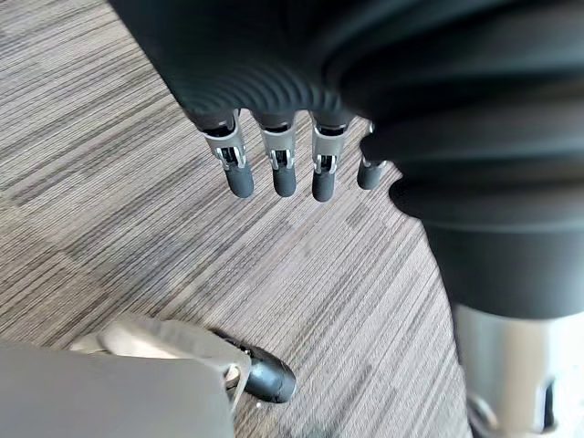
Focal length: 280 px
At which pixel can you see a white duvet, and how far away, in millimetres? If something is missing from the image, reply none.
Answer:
none
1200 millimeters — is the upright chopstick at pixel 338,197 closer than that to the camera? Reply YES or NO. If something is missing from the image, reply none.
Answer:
none
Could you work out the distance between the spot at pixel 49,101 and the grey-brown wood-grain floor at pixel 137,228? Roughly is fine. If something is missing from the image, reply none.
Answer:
280 millimeters
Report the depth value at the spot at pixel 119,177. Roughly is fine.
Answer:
497 millimeters
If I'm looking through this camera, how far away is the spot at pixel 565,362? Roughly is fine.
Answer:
77 millimeters
